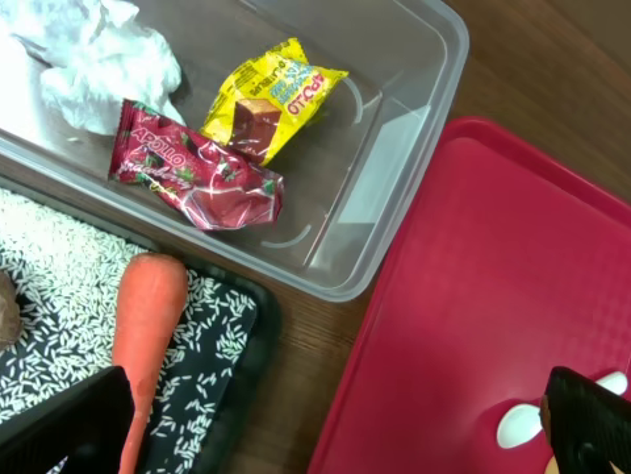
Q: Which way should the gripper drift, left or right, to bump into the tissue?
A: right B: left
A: B
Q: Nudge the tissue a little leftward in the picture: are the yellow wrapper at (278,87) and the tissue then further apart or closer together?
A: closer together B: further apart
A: B
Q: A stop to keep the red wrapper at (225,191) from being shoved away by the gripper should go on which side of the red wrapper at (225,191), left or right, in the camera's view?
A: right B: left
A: B
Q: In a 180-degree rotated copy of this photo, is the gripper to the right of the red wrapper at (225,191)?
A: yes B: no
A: B
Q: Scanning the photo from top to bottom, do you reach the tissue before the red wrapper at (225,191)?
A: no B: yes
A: B
